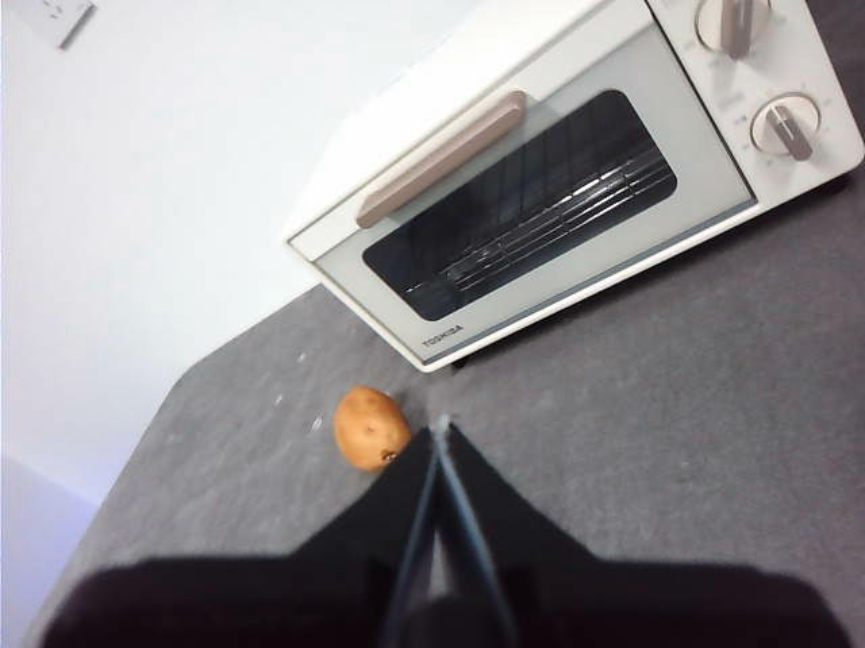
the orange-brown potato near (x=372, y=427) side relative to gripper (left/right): left
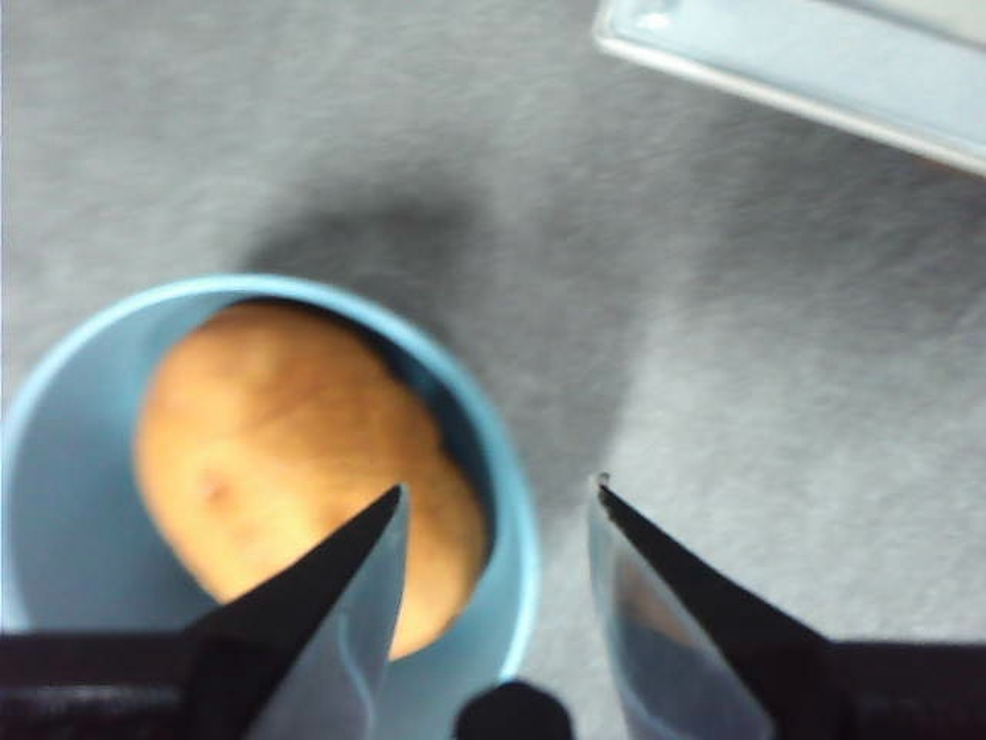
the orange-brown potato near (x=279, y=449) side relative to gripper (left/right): left
